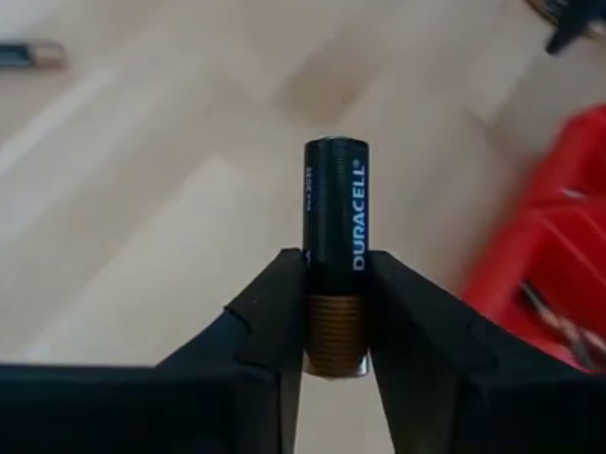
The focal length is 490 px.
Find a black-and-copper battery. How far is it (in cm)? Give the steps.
Location: (336, 251)
Opposite edges: (334, 137), (336, 377)
Apparent size = √((336 - 334)² + (377 - 137)²) = 240 px
Physical size ≈ 4.9 cm
Depth = focal length × physical size / apparent size = 490 × 4.9 / 240 = 10.0 cm
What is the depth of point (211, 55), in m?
0.339
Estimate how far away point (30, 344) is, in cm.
26.6
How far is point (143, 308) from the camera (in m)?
0.286
